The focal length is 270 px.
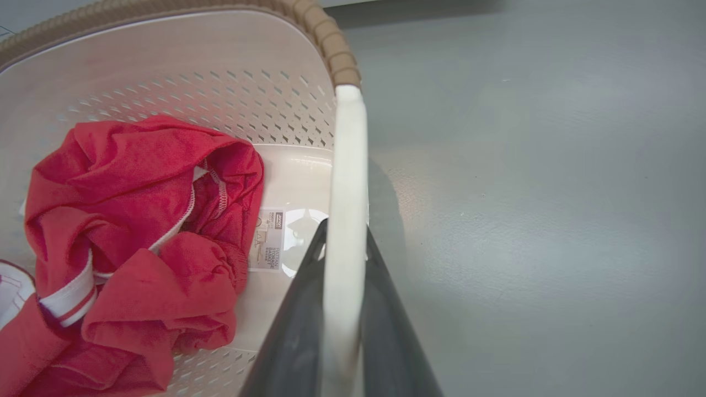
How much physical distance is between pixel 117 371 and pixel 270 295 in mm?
96

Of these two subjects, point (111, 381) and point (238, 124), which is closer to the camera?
point (111, 381)

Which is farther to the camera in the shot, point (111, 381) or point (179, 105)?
point (179, 105)

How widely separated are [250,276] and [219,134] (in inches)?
4.32

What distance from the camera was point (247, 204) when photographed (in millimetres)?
212

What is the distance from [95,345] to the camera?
0.14 m

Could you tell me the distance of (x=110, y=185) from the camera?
16.9 centimetres

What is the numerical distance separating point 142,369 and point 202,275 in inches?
2.54

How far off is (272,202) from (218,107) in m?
0.08

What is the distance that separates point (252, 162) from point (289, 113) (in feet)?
0.16

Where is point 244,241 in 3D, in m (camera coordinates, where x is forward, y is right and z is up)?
(0.208, -0.083, -0.017)

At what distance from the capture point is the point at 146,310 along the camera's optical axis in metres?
0.14

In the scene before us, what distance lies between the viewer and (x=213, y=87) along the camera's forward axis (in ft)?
0.59

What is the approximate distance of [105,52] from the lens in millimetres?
163

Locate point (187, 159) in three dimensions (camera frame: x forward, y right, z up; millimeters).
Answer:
(183, -112, 40)

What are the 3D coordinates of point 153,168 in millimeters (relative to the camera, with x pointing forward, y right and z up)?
(175, -130, 33)

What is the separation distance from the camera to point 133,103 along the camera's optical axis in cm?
19.6

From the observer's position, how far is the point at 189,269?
0.16 m

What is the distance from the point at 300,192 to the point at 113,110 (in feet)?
0.50

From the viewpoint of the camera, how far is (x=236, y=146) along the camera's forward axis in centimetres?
20.6
